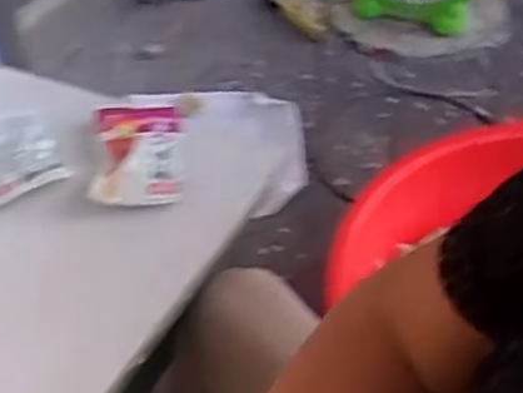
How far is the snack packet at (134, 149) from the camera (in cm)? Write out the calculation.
Opposite edges: (133, 105), (133, 206)
Physical size ~ 9.0 cm
Size in pixels = 206 - 105 = 101 px
Focal length ~ 800 px
Depth = focal length * physical size / size in pixels = 800 * 9.0 / 101 = 71.3 cm
